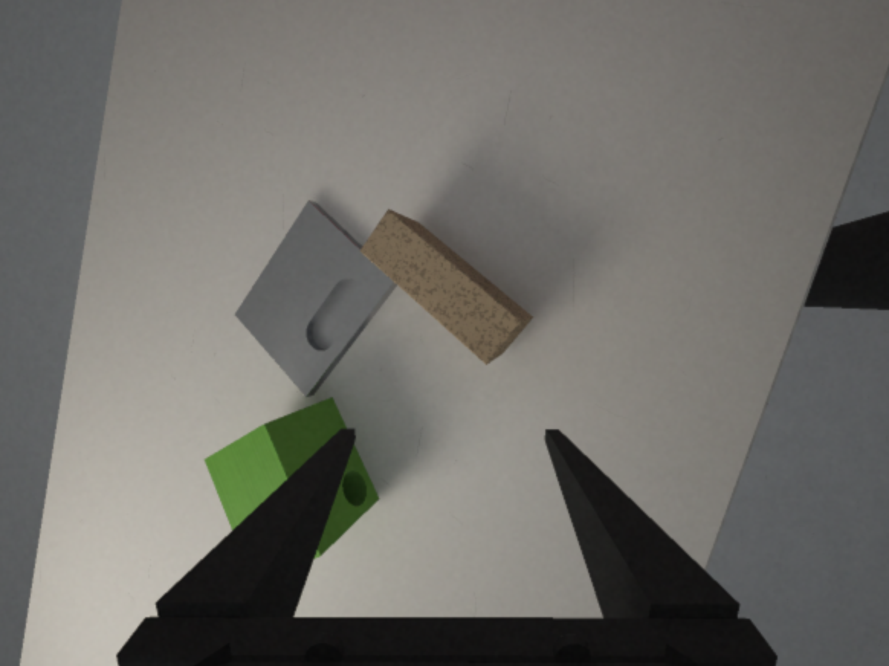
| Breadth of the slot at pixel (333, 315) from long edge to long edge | 2.5 cm |
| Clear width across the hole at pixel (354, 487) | 2.2 cm |
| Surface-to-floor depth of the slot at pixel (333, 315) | 0.6 cm |
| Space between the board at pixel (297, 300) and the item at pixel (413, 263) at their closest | 0.9 cm |
